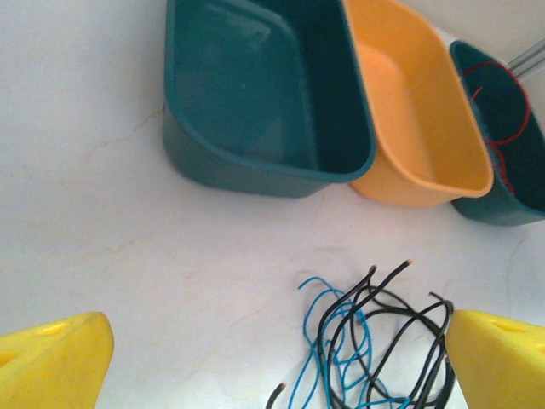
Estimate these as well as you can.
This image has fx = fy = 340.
I'd like to know the vertical offset, gripper frame, from my fingers' line to the dark teal bin at 267,117. Measure in centimeters. up: 1.1 centimeters
How close are the fingertips to the yellow bin at 432,161, distance-wise? Measure in centimeters. 36.3 centimeters
fingertips to the dark teal bin at 267,117, forward component along the approach axis only? Measure in centimeters. 24.0 centimeters
How big is the sideways gap from the hand to the dark teal bin at 267,117, and which way? Measure in centimeters. left: 0.8 centimeters
